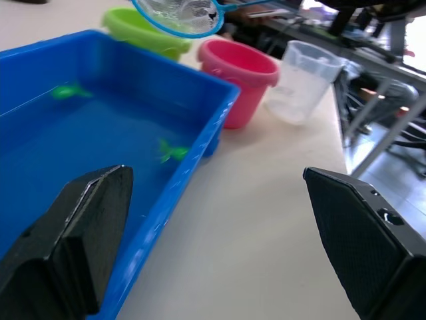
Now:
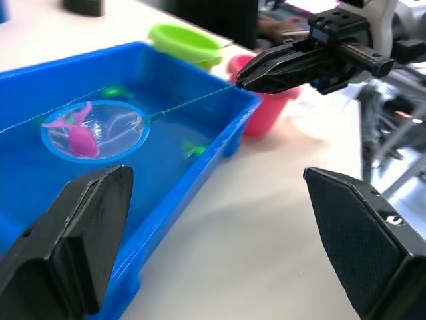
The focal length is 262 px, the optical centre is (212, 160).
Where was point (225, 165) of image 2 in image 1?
[207, 164]
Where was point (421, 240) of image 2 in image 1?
on the gripper
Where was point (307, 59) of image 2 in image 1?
moved
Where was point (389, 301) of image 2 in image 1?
on the gripper
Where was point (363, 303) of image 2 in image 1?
on the gripper
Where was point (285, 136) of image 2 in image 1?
[264, 126]
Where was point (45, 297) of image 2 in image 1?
on the gripper
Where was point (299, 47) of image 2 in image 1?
moved
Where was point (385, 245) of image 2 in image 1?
on the gripper
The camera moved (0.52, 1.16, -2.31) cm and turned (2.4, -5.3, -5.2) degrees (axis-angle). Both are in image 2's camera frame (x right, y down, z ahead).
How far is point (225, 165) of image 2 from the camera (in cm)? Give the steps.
Match in image 1: (207, 164)
Lens distortion: small
Corrected for the turn = (207, 164) rotated by (-2.4, 5.3, 5.2) degrees = (230, 176)
Parallax in y = 176 - 165 = 11 px
Pixels from centre = 176 - 160 = 16 px
Depth = (focal length × move down - pixels from centre × move ahead) / parallax = (262 × 1.16 - 16 × (-2.31)) / 11 = (303.92 - (-36.96)) / 11 = 340.88 / 11 = 31.0 cm
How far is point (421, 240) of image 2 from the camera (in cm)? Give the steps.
Match in image 1: it moves with the camera, so can't triangulate
Depth by eye ≈ 5.7 cm
